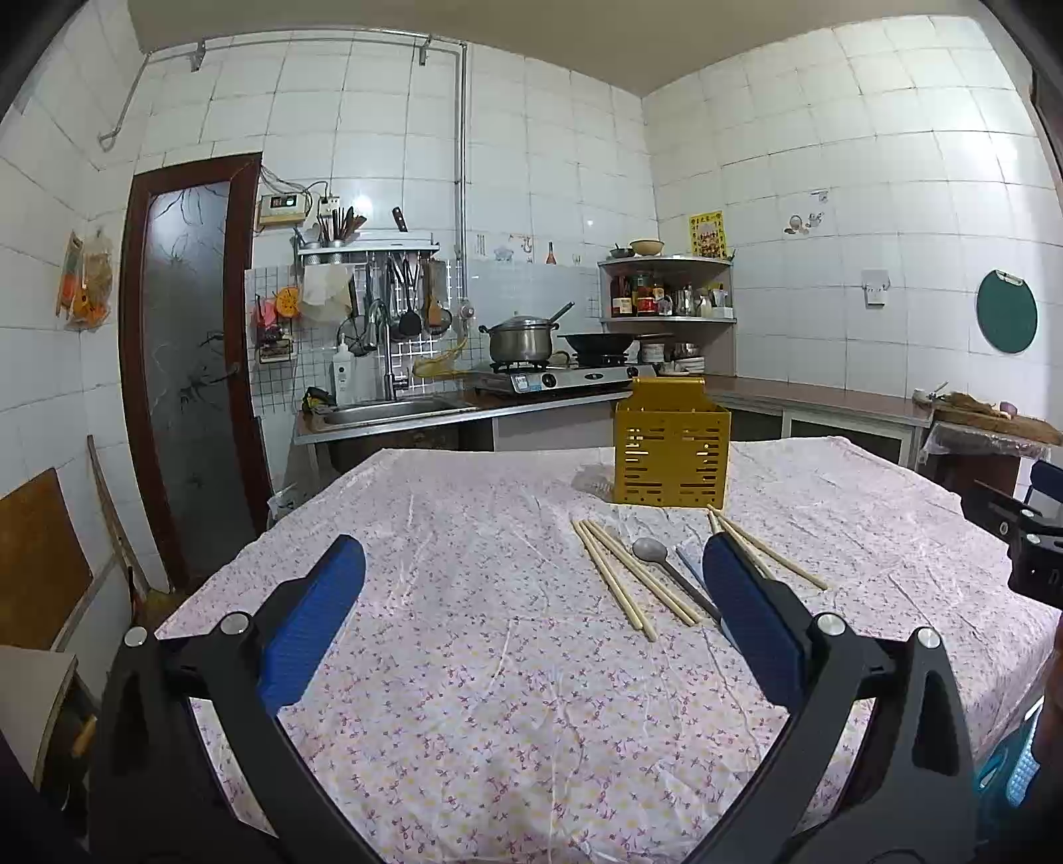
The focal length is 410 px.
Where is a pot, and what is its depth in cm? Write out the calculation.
Pixel: (518, 340)
Opposite edges: (526, 316), (538, 362)
Size in pixels = √((538 − 526)² + (362 − 316)²) = 48 px
True size ≈ 18.0 cm
Depth = focal length × true size ÷ size in pixels = 410 × 18.0 ÷ 48 = 153.8 cm
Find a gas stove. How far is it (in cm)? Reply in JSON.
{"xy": [529, 379], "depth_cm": 142.8}
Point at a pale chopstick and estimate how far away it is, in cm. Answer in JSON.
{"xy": [684, 613], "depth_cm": 30.1}
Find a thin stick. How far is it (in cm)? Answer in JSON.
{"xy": [581, 532], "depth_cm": 46.3}
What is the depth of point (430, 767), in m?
0.166
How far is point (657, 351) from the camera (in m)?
2.213
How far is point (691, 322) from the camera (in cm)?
226.3
